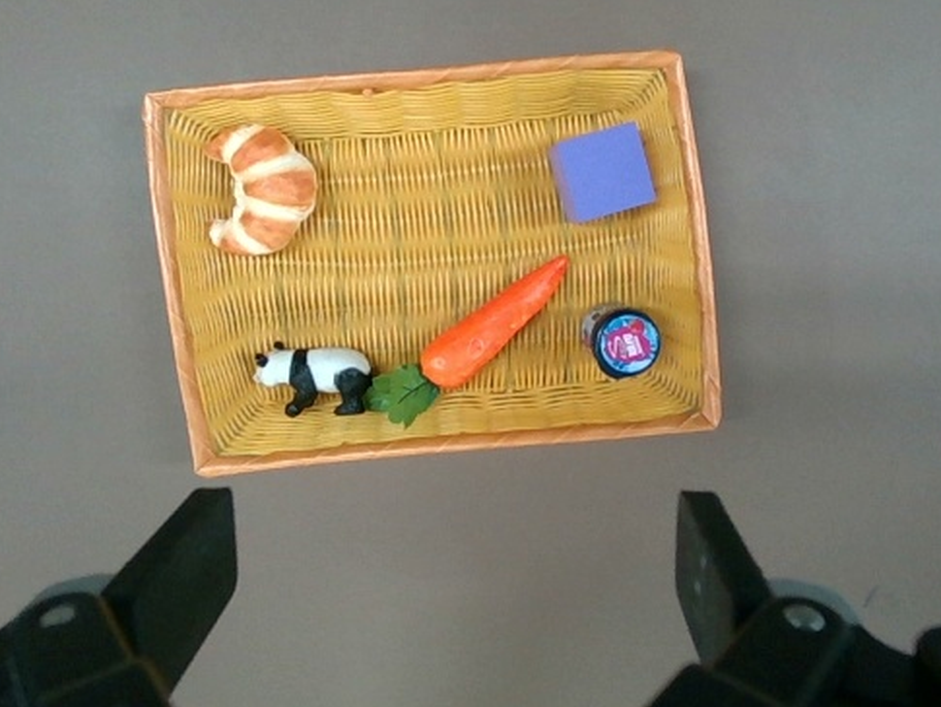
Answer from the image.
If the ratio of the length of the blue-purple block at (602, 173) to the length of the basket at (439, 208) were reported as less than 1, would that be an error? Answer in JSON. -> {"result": "no"}
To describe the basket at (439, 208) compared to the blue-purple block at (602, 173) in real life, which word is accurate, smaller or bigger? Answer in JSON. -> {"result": "bigger"}
